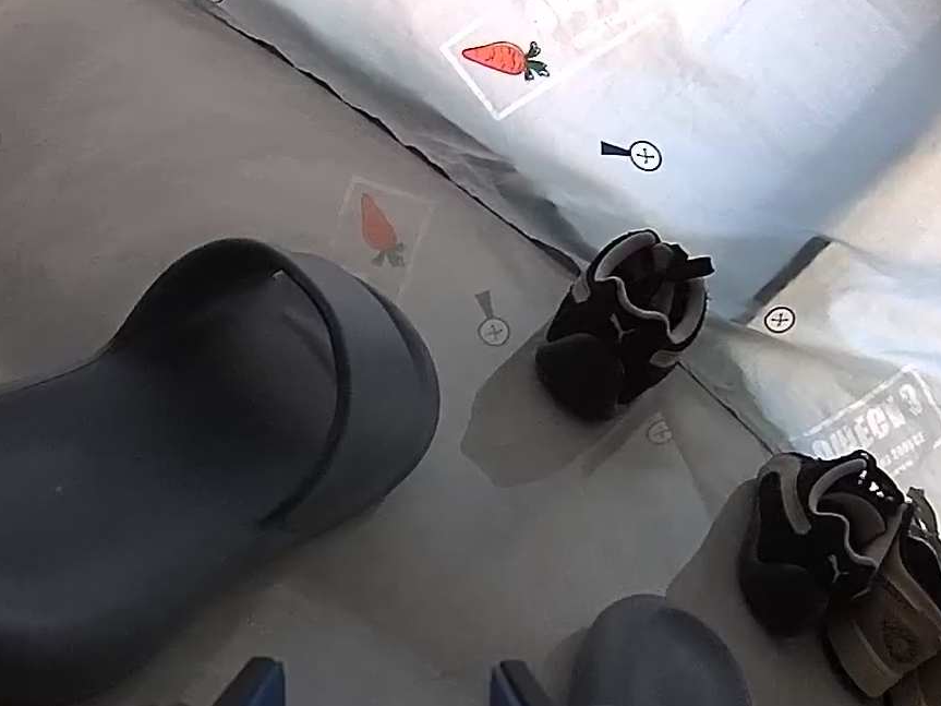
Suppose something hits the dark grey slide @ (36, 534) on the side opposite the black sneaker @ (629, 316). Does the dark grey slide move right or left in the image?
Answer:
right
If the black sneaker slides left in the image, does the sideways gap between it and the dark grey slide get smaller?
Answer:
yes
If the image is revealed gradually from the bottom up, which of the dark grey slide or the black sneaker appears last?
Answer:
the black sneaker
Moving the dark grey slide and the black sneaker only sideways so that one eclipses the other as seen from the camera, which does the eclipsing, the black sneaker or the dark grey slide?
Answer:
the dark grey slide
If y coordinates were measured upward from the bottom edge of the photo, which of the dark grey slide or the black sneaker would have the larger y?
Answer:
the black sneaker
